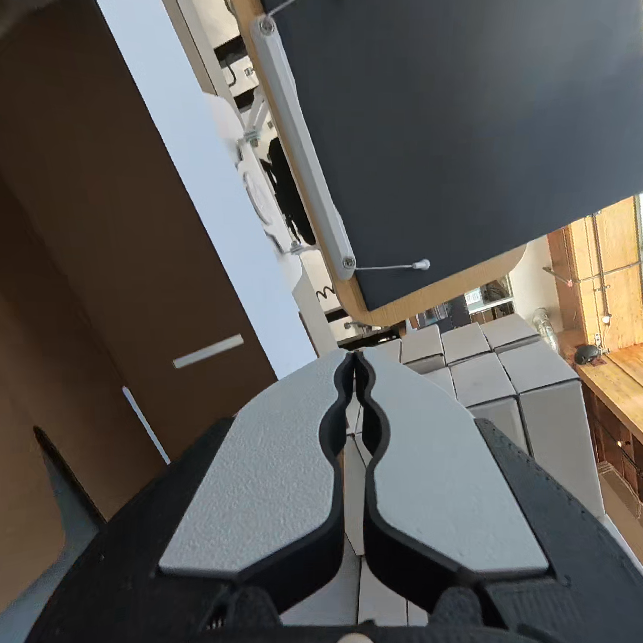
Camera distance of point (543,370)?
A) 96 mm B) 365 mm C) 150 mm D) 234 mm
B
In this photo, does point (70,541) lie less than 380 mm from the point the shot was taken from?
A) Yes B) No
A
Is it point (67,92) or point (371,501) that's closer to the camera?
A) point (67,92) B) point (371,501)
B
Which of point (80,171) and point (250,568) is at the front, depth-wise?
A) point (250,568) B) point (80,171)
A
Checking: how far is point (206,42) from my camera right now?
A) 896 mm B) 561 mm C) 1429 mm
B
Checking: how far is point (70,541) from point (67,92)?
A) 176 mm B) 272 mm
A
